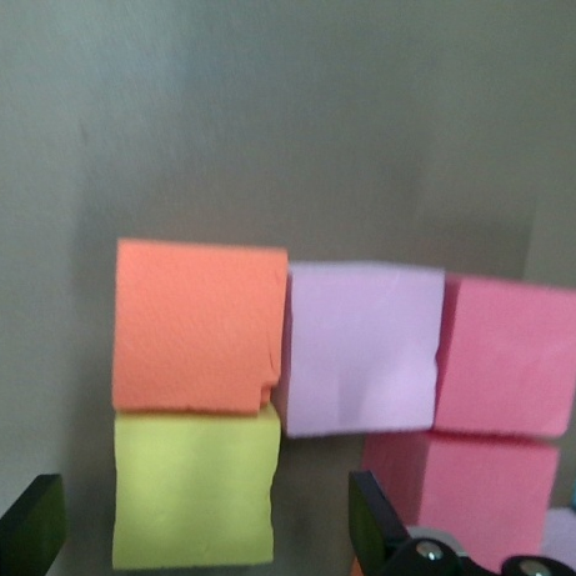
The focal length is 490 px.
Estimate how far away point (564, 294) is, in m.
0.180
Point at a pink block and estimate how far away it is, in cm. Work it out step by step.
Location: (512, 334)
Endpoints: (503, 432), (521, 282)
Span in the image = sqrt((521 - 503)**2 + (432 - 282)**2) = 151 px
Real span ~ 5.8 cm
Distance = focal length * real span / span in the image = 490 * 5.8 / 151 = 18.8 cm
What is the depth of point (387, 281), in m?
0.171
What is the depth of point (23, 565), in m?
0.120
